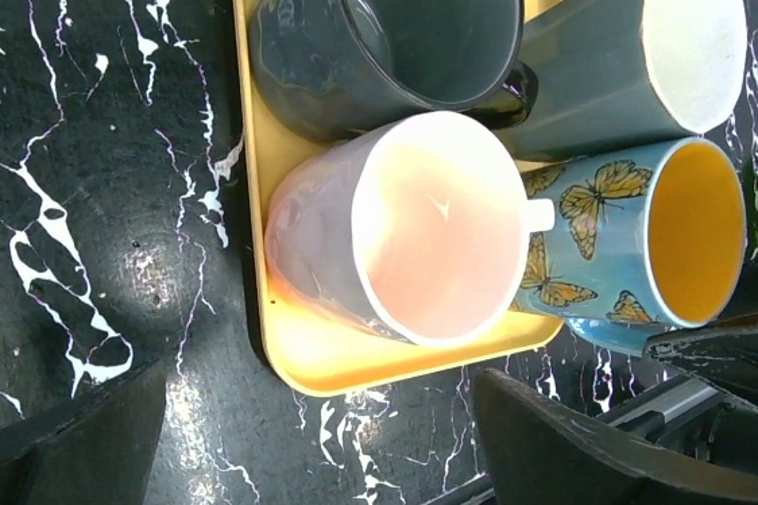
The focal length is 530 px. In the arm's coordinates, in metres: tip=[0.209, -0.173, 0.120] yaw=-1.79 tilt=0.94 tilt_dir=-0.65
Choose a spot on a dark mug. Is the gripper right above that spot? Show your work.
Dark mug: at (355, 57)
Where the gripper would land: (204, 338)
Error right in the picture ≈ 0.025 m
Error up in the picture ≈ 0.103 m
Picture right, in the arm's axes = (cos(yaw), sin(yaw)) = (cos(-1.79), sin(-1.79)) = (-0.217, -0.976)
Picture up, in the arm's axes = (-sin(yaw), cos(yaw)) = (0.976, -0.217)
Move = error right * picture right + error up * picture up = 0.025 * (-0.217, -0.976) + 0.103 * (0.976, -0.217) = (0.095, -0.047) m
New position = tip + move = (0.209, -0.173) + (0.095, -0.047) = (0.304, -0.220) m
Length of the move = sqrt(0.095^2 + (-0.047)^2) = 0.106 m
Lined up (within 0.02 m)? 0.106 >= 0.02, so no
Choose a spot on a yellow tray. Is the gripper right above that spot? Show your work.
Yellow tray: at (324, 358)
Where the gripper would land: (204, 338)
Error right in the picture ≈ 0.062 m
Error up in the picture ≈ -0.013 m
Picture right, in the arm's axes = (cos(yaw), sin(yaw)) = (cos(-1.79), sin(-1.79)) = (-0.217, -0.976)
Picture up, in the arm's axes = (-sin(yaw), cos(yaw)) = (0.976, -0.217)
Move = error right * picture right + error up * picture up = 0.062 * (-0.217, -0.976) + (-0.013) * (0.976, -0.217) = (-0.026, -0.058) m
New position = tip + move = (0.209, -0.173) + (-0.026, -0.058) = (0.183, -0.231) m
Length of the move = sqrt((-0.026)^2 + (-0.058)^2) = 0.064 m
Lined up (within 0.02 m)? 0.064 >= 0.02, so no
